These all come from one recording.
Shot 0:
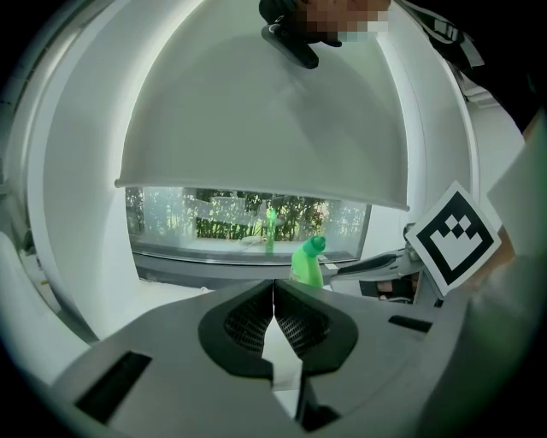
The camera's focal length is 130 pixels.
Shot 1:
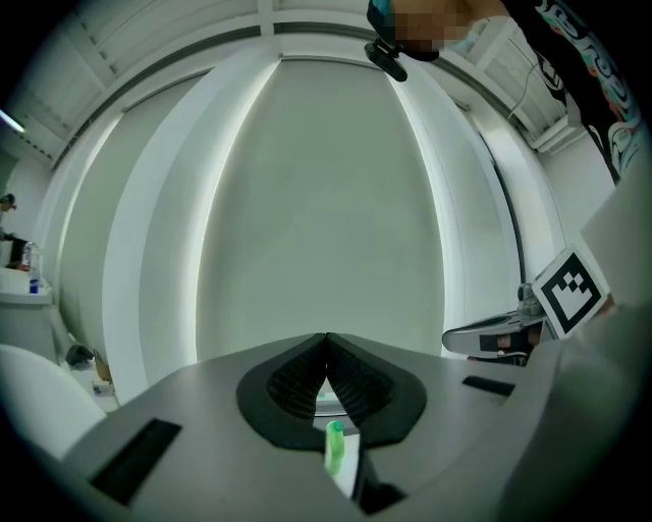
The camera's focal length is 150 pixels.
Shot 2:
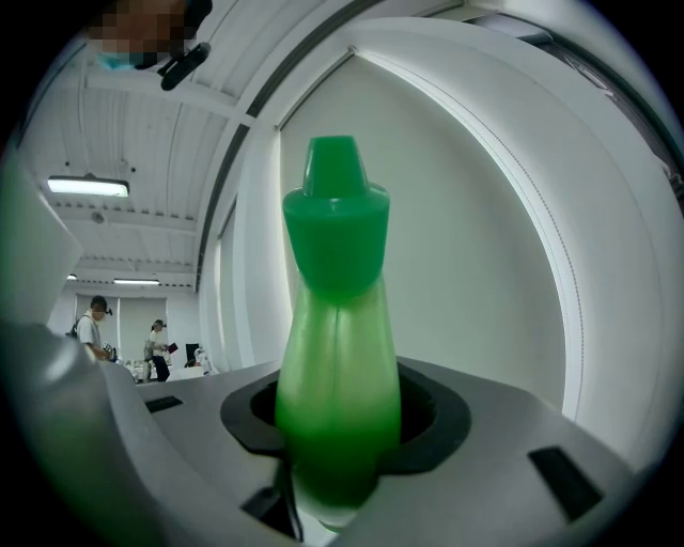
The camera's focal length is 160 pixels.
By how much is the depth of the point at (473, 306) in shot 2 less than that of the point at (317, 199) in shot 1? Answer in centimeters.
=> 19.7
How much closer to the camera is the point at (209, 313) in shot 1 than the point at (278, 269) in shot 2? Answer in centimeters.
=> 32.2
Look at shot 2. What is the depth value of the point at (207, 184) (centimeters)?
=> 134.6
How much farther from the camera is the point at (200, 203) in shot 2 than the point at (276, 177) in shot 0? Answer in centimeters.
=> 130.3
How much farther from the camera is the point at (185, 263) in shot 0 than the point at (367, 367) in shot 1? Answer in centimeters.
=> 33.0
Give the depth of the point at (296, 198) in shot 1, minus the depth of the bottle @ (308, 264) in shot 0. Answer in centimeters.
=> 23.0
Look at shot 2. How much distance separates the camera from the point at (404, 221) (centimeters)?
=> 35.8
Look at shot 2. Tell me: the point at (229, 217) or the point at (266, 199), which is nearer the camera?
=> point at (266, 199)
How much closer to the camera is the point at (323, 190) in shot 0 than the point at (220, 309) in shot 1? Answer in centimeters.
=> 12.7
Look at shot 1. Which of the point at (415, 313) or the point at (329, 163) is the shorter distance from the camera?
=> point at (415, 313)
